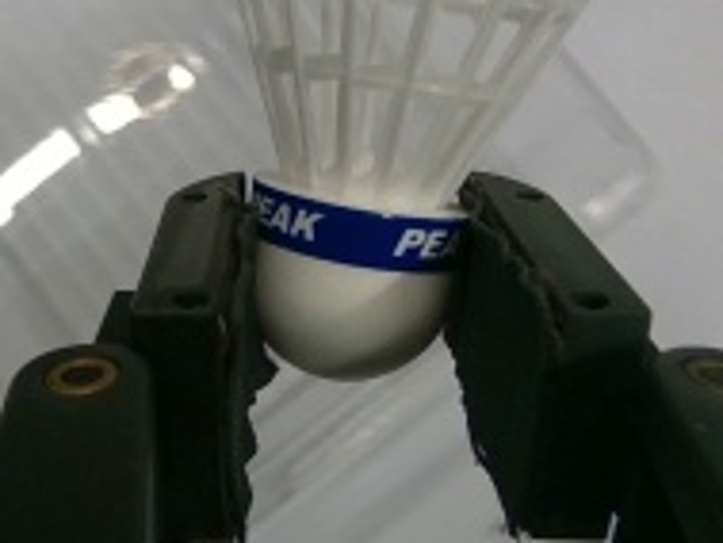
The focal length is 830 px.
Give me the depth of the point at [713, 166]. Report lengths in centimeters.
28.7 centimeters

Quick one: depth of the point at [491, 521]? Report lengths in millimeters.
271 millimeters

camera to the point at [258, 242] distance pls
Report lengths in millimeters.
96 millimeters

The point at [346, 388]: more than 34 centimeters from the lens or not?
no

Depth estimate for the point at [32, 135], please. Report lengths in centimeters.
26.7 centimeters

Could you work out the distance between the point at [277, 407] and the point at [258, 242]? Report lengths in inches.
7.0 inches

